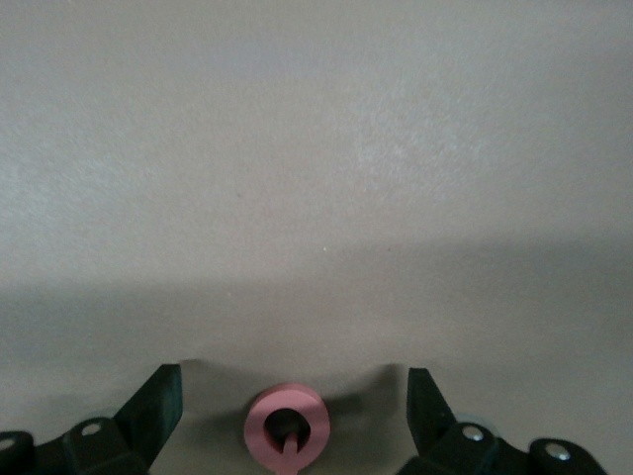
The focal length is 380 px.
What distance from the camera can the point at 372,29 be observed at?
149mm

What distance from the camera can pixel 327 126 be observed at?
0.149 m

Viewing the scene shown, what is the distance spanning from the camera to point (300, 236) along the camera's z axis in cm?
15.0

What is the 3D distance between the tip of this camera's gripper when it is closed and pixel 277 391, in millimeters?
21

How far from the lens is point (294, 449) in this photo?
0.145 meters

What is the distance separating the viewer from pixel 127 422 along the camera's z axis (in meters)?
0.114

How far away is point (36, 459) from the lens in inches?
3.95

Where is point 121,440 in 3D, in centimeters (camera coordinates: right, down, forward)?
(-5.3, 5.3, 10.1)

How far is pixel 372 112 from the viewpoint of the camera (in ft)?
0.494

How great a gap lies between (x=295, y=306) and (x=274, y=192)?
0.148ft

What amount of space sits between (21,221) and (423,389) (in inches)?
6.24

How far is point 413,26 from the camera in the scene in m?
0.151

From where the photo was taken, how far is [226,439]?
151 mm

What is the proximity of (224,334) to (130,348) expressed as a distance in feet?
0.119

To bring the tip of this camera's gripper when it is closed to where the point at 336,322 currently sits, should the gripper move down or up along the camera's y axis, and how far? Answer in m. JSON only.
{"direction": "up", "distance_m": 0.030}

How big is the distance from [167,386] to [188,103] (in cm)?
10.5

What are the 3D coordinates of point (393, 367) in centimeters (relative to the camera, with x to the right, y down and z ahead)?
(3.0, 5.1, 15.5)

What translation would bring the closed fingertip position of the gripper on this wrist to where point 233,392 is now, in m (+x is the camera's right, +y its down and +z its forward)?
(-0.023, -0.003, -0.014)

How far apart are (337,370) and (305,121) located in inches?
3.90

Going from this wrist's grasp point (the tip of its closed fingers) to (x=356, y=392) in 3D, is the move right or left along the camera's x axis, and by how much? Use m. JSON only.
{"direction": "right", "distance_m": 0.025}

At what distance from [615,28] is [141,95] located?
19.2 cm

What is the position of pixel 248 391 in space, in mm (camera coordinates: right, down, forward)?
(-28, 59, 151)
